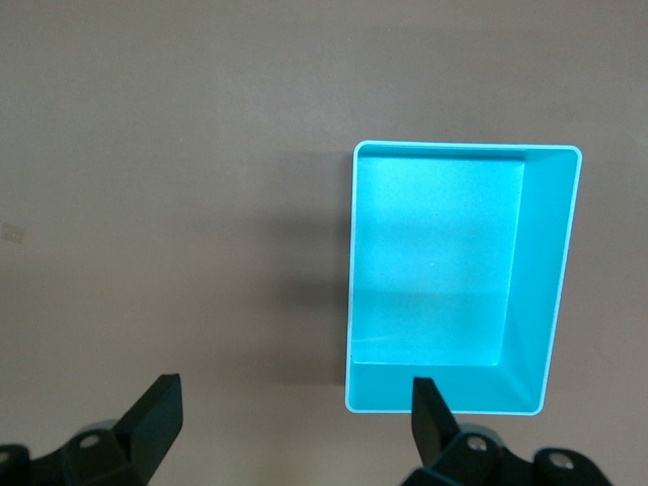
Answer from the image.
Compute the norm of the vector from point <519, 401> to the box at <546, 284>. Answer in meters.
0.157 metres.
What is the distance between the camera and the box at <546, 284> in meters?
0.453 metres.
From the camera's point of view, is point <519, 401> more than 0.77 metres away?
No.
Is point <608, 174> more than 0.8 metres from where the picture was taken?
No.
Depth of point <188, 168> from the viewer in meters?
0.506 metres.
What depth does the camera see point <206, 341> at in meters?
0.557 metres.
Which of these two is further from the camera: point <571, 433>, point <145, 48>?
Point <571, 433>.
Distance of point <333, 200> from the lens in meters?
0.515 metres.
